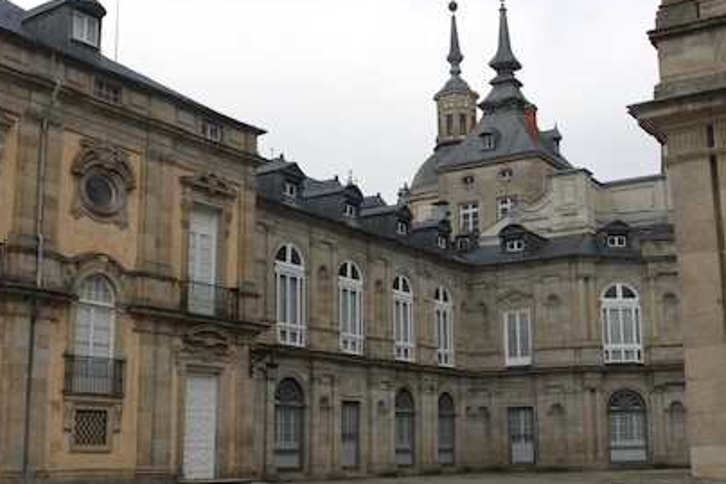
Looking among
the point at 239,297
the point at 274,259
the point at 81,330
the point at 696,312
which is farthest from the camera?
the point at 274,259

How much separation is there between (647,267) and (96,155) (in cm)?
2541

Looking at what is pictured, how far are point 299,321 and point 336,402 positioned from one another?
305 centimetres

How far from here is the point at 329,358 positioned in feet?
112

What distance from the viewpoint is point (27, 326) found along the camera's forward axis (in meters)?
21.3

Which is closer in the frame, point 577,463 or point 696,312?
point 696,312

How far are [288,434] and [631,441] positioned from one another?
15.3 meters

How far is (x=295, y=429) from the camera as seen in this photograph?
108ft

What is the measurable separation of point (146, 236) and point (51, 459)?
556 cm

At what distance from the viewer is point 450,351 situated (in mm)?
42170

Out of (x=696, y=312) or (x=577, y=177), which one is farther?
(x=577, y=177)

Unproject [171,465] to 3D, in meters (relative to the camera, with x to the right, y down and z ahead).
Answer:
(-4.35, 5.07, 24.18)

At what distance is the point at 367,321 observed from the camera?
121 feet

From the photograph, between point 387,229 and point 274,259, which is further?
point 387,229

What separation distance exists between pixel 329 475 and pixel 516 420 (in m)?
11.2

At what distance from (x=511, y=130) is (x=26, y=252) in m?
37.4

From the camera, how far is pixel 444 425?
4131 centimetres

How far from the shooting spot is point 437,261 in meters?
41.6

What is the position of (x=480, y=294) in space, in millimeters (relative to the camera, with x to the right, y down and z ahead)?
(4865, 2154, 43835)

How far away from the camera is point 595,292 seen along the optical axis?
41.9 m

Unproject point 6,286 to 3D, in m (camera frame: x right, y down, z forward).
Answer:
(-6.95, 0.88, 20.73)

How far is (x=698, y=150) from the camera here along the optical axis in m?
11.7

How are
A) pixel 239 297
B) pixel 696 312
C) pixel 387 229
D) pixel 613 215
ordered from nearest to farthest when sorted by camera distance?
pixel 696 312
pixel 239 297
pixel 387 229
pixel 613 215
